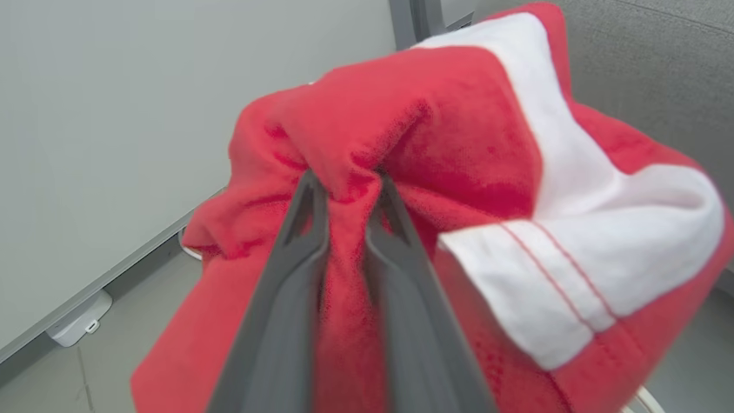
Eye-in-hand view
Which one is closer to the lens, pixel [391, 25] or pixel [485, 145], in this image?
pixel [485, 145]
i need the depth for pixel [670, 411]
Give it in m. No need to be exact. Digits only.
0.47
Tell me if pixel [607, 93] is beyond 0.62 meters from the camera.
No
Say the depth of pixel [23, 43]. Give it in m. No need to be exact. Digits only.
0.41
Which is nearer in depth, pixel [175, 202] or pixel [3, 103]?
pixel [3, 103]
